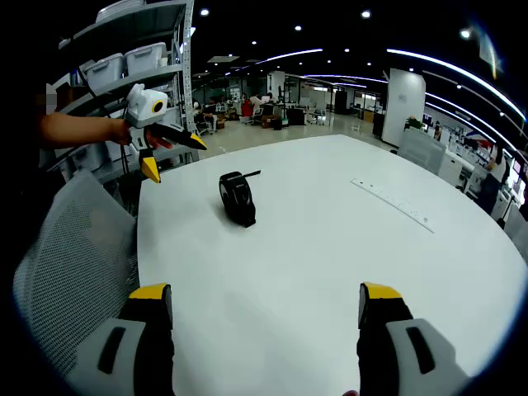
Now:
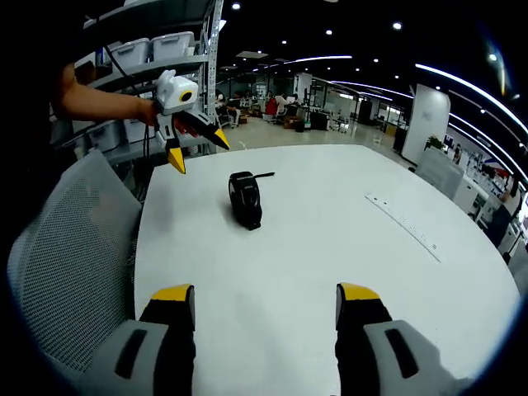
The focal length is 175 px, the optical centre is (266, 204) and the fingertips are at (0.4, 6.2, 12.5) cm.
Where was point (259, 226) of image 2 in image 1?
[254, 222]
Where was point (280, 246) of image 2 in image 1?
[276, 239]
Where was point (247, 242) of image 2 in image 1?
[243, 241]
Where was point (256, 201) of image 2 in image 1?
[248, 199]
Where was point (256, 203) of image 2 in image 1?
[248, 200]
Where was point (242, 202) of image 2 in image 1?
[235, 201]
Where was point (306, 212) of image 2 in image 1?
[297, 204]
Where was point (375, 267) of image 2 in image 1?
[372, 248]
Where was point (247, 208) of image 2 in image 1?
[240, 206]
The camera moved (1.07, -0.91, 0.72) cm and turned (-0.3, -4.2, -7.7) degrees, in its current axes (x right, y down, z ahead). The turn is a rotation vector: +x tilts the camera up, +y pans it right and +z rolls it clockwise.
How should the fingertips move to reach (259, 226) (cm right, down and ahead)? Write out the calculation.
Match in image 1: (254, 222)
Lens distortion: small
With the camera's turn undone = (254, 222) rotated by (0.3, 4.2, 7.7) degrees = (265, 220)
Disparity in x = 265 - 259 = 6 px, too small to triangulate
Estimated depth ≈ 32.4 cm
Right of the camera ≈ -1.5 cm
Down from the camera ≈ 4.1 cm
Offset = (right, down, depth) - fingertips = (-1.5, 4.1, 32.4) - (0.4, 6.2, 12.5) = (-1.9, -2.1, 19.9) cm
Would closing now pinch that exact spot? no
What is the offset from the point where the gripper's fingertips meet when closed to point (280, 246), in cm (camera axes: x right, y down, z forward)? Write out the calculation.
Match in image 1: (276, 239)
Lens distortion: small
With the camera's turn undone = (276, 239) rotated by (0.3, 4.2, 7.7) degrees = (284, 240)
Disparity in y = 240 - 246 = -6 px, too small to triangulate
Estimated depth ≈ 29.3 cm
Right of the camera ≈ 2.3 cm
Down from the camera ≈ 7.2 cm
Offset = (right, down, depth) - fingertips = (2.3, 7.2, 29.3) - (0.4, 6.2, 12.5) = (1.9, 1.0, 16.8) cm
Would closing now pinch that exact spot? no
